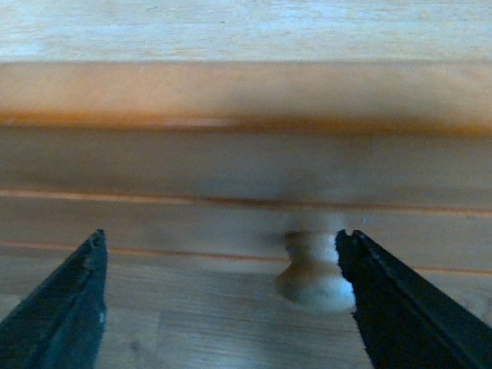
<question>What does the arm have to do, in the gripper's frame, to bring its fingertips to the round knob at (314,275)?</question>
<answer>Right by 2.4 cm, down by 1.3 cm, forward by 0.2 cm.</answer>
